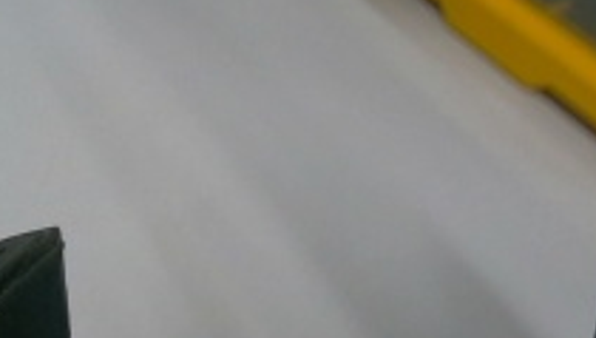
- Say which is nearer to the lens: pixel x=134, y=302 or pixel x=316, y=157. Reply in plain English.
- Out of pixel x=134, y=302 and pixel x=316, y=157, closest to the camera is pixel x=134, y=302.
- How far away does pixel x=543, y=89 sit from the point where this was shot? Reply in plain English.
- Pixel x=543, y=89 lies at roughly 0.272 meters from the camera.
- So how far away from us is pixel x=540, y=257 in this picture? Reply in plain English.
- In camera coordinates, pixel x=540, y=257 has a depth of 0.219 meters.
- what is distance of pixel x=543, y=18 to the camera
Reply in plain English.
- Measured from the camera, pixel x=543, y=18 is 0.261 meters away.
- For this image, is pixel x=299, y=106 less than 0.59 meters away from the camera?
- Yes
- Is pixel x=214, y=285 nearer than 0.5 meters to the camera or not?
- Yes
- Determine the distance from pixel x=543, y=18 to pixel x=316, y=157. Reply in plain English.
- The straight-line distance between pixel x=543, y=18 and pixel x=316, y=157 is 0.109 meters.
- Could you tell me how far apart pixel x=299, y=106 and pixel x=134, y=302 really are? Reply in plain English.
- The segment joining pixel x=299, y=106 and pixel x=134, y=302 has a length of 0.107 meters.
